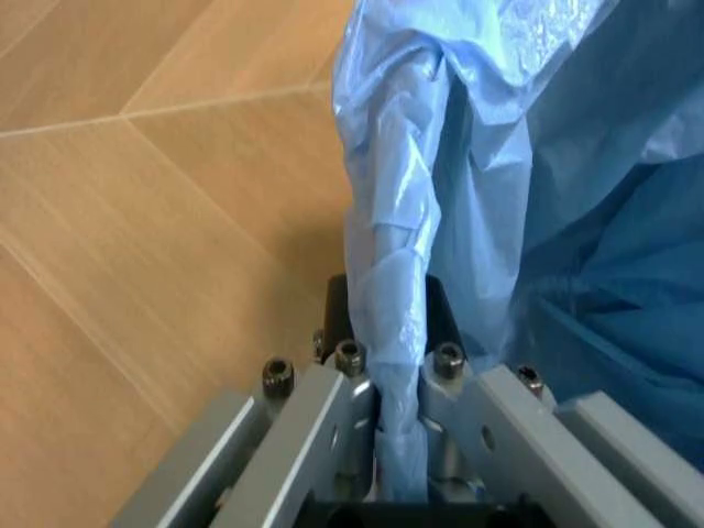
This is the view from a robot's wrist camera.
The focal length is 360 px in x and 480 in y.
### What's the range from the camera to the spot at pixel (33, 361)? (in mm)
About 313 millimetres.

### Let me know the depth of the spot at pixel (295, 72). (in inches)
Approximately 16 inches.

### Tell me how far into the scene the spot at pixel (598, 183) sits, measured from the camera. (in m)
It's 0.18 metres away.

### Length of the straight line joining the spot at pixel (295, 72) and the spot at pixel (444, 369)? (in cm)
They're about 37 centimetres apart.

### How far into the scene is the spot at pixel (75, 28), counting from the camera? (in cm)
I'd estimate 40 centimetres.

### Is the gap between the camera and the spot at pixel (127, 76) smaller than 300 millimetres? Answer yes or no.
no

